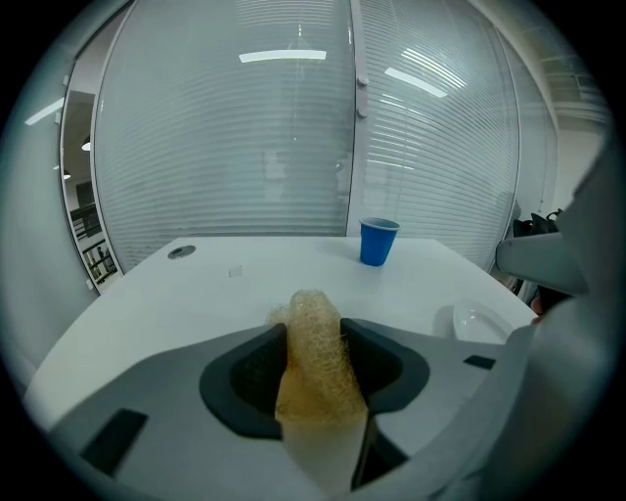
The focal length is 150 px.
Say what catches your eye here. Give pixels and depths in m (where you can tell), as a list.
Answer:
- plate [479,321]
- cup [378,241]: 0.228 m

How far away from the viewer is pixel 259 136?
1.028 ft

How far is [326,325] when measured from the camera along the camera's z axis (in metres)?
0.090

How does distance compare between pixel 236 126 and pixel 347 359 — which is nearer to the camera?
pixel 347 359

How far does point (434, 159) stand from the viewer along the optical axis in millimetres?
360

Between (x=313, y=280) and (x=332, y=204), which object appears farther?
(x=332, y=204)

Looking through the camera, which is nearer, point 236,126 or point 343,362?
point 343,362

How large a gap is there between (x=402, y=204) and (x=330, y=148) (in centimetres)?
28.6

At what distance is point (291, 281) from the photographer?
0.213 m

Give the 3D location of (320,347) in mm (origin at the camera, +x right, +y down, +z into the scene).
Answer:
(5, 61, 79)

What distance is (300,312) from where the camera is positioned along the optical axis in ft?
0.314

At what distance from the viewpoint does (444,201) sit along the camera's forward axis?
42.6 centimetres

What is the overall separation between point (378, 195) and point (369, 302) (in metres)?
0.349

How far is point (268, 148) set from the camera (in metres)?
0.330

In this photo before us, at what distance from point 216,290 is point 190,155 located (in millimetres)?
401

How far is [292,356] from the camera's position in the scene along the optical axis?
80 millimetres

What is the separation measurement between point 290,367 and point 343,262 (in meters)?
0.204

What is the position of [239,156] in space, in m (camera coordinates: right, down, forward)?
(-0.192, -0.241, 0.329)
